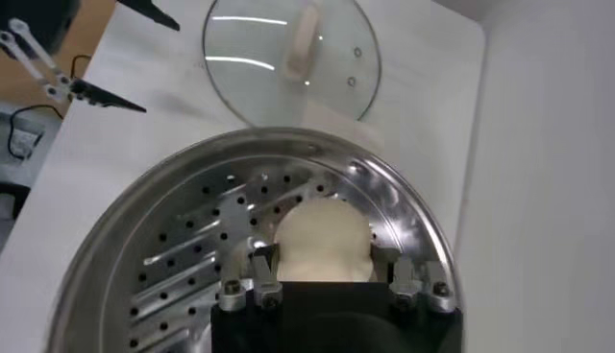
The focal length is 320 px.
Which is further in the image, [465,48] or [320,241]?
[465,48]

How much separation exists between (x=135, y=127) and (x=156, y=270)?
23.3 cm

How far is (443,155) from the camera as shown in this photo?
528 mm

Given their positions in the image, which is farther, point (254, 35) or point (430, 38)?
point (430, 38)

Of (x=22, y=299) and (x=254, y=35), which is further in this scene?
(x=254, y=35)

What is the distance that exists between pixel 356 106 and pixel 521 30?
0.310 m

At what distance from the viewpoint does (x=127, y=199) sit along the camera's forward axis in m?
0.204

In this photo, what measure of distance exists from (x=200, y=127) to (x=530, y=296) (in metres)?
0.472

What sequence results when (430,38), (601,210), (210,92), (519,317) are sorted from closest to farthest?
(601,210)
(519,317)
(210,92)
(430,38)

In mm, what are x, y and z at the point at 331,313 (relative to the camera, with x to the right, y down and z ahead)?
(9, 59, 138)

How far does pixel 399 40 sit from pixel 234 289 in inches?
20.58

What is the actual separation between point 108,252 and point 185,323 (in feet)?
0.302

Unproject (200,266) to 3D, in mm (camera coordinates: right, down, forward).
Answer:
(-98, 78, 278)

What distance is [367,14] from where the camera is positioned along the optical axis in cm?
53.0

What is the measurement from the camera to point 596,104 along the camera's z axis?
36.4 centimetres

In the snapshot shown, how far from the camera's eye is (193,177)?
286 millimetres

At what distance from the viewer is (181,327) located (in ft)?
0.872

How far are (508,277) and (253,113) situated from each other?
411 mm

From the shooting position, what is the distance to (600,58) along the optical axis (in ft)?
1.235

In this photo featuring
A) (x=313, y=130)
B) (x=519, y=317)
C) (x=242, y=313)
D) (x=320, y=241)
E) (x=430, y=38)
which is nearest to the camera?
(x=242, y=313)

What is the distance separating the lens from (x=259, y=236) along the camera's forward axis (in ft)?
0.967

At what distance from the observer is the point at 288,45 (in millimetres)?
483

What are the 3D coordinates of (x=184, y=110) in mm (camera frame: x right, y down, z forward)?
(-176, -94, 437)
